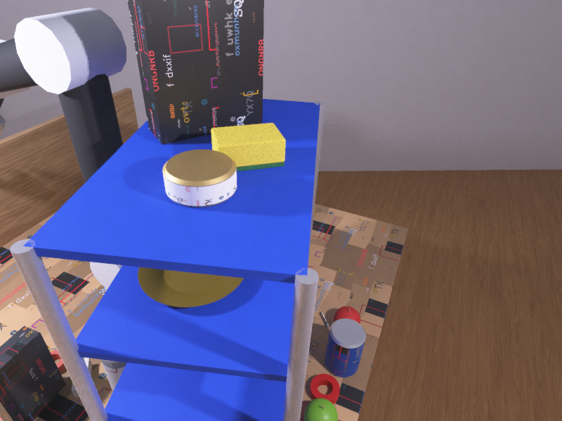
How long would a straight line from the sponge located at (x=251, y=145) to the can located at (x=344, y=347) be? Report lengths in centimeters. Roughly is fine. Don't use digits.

Forty-eight centimetres.

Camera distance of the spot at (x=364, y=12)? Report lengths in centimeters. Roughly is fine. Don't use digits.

Two hundred forty-nine centimetres.

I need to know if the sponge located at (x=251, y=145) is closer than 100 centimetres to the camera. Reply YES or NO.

YES.

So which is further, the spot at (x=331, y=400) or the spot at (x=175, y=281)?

The spot at (x=331, y=400).

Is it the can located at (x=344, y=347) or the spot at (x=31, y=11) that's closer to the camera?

The can located at (x=344, y=347).

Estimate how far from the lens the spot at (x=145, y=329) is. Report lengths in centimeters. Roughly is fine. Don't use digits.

Fifty-one centimetres.

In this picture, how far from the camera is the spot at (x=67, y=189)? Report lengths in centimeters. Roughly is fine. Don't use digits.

One hundred thirty centimetres.

